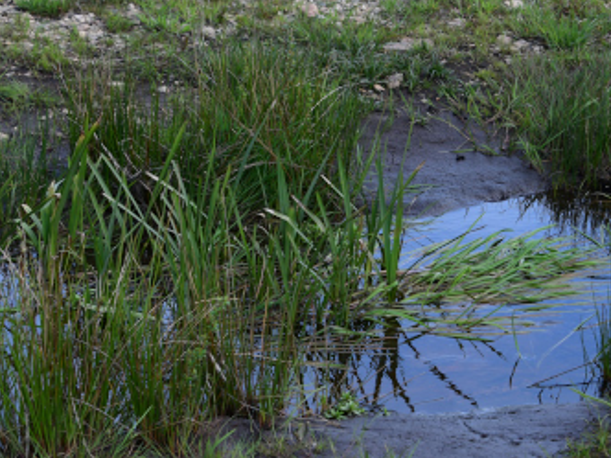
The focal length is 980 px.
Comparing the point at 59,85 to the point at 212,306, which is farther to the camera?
the point at 59,85

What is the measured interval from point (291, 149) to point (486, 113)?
1682mm

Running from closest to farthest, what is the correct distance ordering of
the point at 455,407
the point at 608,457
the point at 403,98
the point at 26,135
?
1. the point at 608,457
2. the point at 455,407
3. the point at 26,135
4. the point at 403,98

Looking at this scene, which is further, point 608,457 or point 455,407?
point 455,407

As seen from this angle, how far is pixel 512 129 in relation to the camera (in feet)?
17.8

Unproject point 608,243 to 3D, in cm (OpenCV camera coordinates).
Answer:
(137, 6, 433)

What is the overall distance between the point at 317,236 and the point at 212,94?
935mm

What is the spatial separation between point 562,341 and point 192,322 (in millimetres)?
1470

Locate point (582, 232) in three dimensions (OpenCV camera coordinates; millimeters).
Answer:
(1293, 14, 4474)

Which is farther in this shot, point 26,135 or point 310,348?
point 26,135

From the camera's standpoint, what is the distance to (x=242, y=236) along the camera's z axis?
3.54 metres

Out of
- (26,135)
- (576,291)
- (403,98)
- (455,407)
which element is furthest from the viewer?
(403,98)

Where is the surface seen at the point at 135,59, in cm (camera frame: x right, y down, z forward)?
(-97, -98, 590)

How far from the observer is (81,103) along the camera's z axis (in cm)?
450

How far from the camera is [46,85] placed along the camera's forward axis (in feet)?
18.9

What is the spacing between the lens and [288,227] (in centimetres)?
380

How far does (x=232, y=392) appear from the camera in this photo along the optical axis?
3033mm

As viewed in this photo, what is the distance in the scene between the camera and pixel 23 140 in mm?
4585

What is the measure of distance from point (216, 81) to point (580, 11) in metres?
3.01

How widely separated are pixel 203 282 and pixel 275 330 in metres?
0.29

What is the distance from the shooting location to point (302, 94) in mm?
4537

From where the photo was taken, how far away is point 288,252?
3.52 meters

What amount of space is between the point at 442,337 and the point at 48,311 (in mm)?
1575
